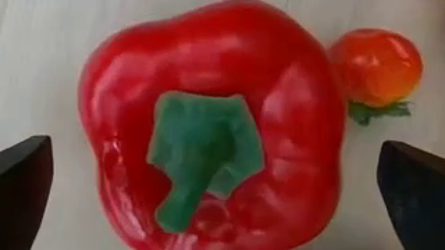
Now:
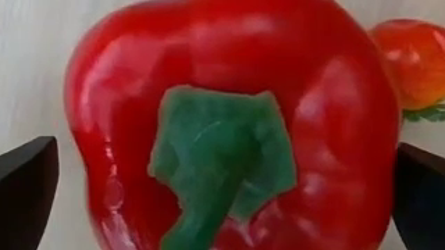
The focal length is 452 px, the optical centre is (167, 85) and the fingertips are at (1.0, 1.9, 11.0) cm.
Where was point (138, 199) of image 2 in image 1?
[139, 181]
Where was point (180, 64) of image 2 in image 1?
[170, 74]
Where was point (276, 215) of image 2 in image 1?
[249, 192]
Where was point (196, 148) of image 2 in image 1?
[183, 140]
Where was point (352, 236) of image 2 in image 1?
[309, 208]
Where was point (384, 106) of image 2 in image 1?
[333, 105]
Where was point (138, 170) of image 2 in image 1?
[139, 158]
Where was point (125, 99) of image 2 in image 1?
[127, 103]
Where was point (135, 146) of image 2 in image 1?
[136, 140]
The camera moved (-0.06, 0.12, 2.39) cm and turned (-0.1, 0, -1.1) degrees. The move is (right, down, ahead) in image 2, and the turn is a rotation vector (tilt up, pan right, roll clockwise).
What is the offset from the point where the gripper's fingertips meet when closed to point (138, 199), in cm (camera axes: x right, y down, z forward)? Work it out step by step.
In image 1: (139, 181)
Lens distortion: small
Without the rotation = (139, 181) rotated by (0.1, 0, 1.1) degrees = (137, 180)
Shift in y = 180 - 199 = -19 px
Pixels from centre = 180 - 85 = 95 px
Depth = (focal length * move down - pixels from centre * move ahead) / shift = (452 * 0.12 - 95 * 2.39) / (-19) = (54.24 - 227.05) / (-19) = -172.81 / (-19) = 9.1 cm
Right of the camera = (x - centre x) * depth / focal length = (138 - 167) * 9.1 / 452 = -0.6 cm
Down from the camera = (y - centre y) * depth / focal length = (199 - 85) * 9.1 / 452 = 2.3 cm
From the fingertips = (right, down, depth) - fingertips = (-0.6, 2.3, 9.1) - (1.0, 1.9, 11.0) = (-1.6, 0.4, -1.9) cm
Between the fingers? yes
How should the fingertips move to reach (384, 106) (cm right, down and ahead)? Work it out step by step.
In image 1: (333, 105)
Lens distortion: small
Without the rotation = (333, 105) rotated by (0.1, 0, 1.1) degrees = (333, 107)
Shift in x = 333 - 384 = -51 px
Pixels from centre = 333 - 167 = 166 px
Depth = (focal length * move right - pixels from centre * move ahead) / shift = (452 * (-0.06) - 166 * 2.39) / (-51) = (-27.12 - 396.74) / (-51) = -423.86 / (-51) = 8.3 cm
Right of the camera = (x - centre x) * depth / focal length = (384 - 167) * 8.3 / 452 = 4.0 cm
Down from the camera = (y - centre y) * depth / focal length = (106 - 85) * 8.3 / 452 = 0.4 cm
From the fingertips = (right, down, depth) - fingertips = (4.0, 0.4, 8.3) - (1.0, 1.9, 11.0) = (3.0, -1.5, -2.7) cm
Between the fingers? no
